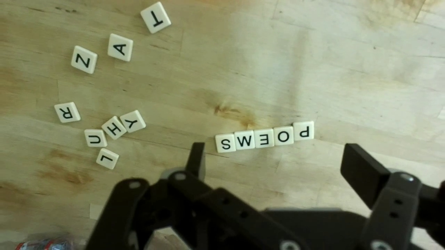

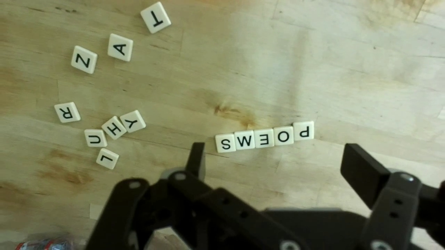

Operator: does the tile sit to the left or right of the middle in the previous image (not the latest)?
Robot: left
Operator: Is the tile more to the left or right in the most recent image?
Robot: left
